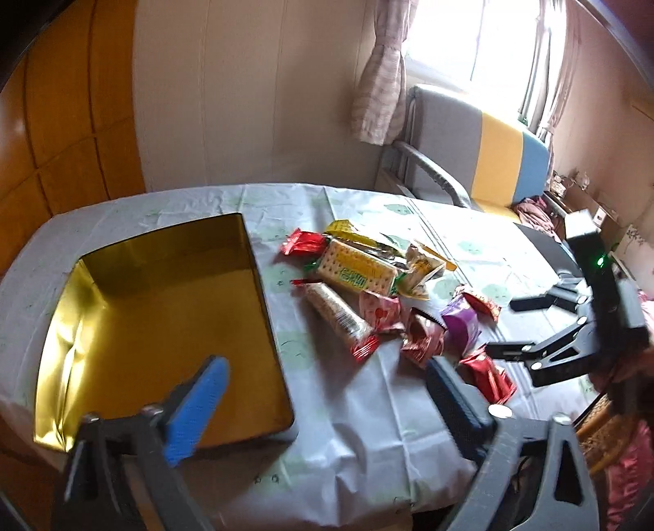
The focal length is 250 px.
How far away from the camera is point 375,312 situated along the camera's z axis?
0.857 feet

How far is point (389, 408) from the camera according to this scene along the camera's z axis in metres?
0.206

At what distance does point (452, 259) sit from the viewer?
393mm

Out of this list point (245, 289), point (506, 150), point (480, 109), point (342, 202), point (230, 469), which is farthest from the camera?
point (506, 150)

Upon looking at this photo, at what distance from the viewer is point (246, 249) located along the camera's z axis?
33.2 centimetres

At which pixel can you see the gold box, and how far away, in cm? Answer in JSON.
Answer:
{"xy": [164, 327], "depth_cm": 23.7}

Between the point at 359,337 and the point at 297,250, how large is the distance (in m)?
0.151

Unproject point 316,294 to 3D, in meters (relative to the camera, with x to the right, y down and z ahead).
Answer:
(-0.010, 0.011, 0.276)

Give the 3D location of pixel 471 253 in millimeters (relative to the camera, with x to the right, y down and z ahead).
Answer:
(277, -58, 418)

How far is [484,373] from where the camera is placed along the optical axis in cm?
22.3

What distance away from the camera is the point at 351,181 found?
4.571 feet

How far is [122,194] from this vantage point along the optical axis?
93.0cm

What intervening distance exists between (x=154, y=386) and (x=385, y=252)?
31.2 cm

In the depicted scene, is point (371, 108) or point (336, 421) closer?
point (336, 421)

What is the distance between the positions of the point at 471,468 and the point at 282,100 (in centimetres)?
144.2

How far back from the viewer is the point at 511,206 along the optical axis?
123.4 centimetres

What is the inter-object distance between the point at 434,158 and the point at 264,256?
109.1 cm

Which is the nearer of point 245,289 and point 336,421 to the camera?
point 336,421
